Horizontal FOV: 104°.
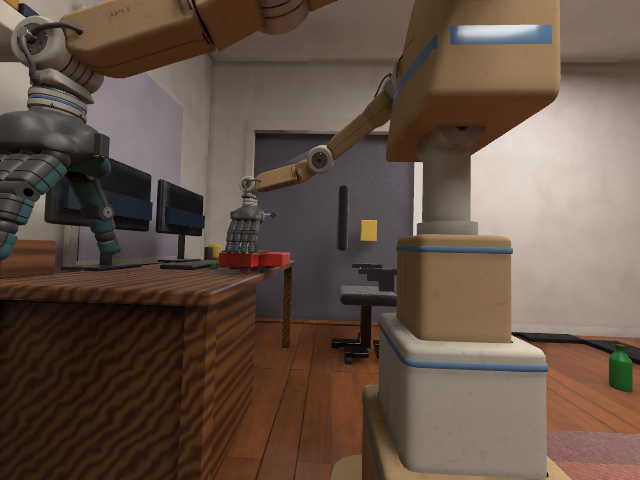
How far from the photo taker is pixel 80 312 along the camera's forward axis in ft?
2.318

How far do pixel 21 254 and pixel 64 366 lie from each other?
0.401m

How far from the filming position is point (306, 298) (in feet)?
9.668

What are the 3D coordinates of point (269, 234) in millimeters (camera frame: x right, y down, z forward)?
(-597, -65, 2985)

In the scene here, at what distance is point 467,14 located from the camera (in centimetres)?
42.8

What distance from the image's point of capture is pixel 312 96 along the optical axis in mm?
2895

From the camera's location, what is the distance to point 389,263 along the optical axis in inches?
115.22

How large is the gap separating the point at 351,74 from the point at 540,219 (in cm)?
265.1

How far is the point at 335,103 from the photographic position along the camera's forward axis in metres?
2.883

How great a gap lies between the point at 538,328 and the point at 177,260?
3.545 metres

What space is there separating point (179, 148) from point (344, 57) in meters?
2.045

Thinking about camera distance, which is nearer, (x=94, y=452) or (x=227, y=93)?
(x=94, y=452)

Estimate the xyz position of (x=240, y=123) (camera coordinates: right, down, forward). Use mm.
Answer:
(-918, -1345, 2914)

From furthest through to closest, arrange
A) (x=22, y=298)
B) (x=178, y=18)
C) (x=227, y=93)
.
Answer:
(x=227, y=93) → (x=22, y=298) → (x=178, y=18)

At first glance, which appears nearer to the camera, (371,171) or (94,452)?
(94,452)

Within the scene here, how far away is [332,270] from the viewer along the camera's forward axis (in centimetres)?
294.6

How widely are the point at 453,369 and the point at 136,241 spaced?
206.4 centimetres

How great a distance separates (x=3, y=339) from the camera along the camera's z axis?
2.335ft

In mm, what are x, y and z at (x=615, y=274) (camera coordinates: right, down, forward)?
(3187, 372, 2722)

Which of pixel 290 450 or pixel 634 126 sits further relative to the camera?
pixel 634 126

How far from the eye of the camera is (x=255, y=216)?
39.73 inches

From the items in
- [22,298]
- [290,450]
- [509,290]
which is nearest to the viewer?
[509,290]

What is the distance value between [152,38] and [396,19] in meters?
2.841
